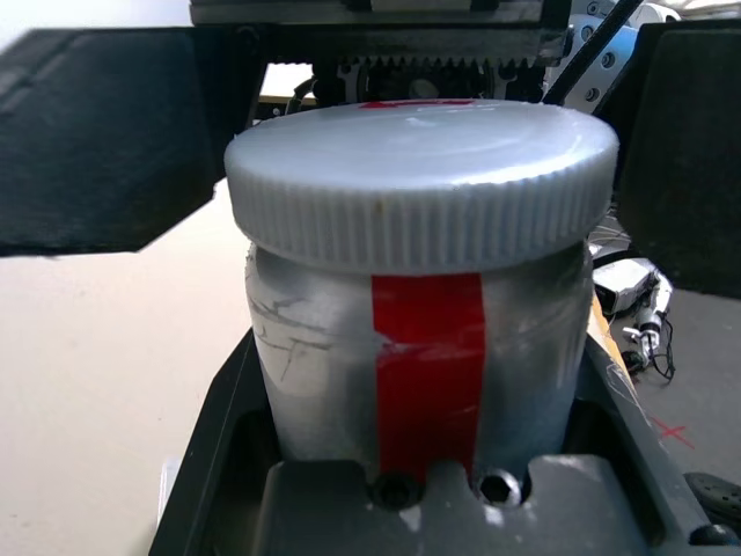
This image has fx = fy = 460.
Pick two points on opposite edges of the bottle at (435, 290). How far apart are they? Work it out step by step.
Real size ≈ 5.5 cm
Opposite edges: (247, 290), (592, 290)
Size in the image = 592 - 247 = 345 px
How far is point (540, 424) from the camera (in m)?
0.074
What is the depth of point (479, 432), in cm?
7.1
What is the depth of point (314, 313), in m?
0.065
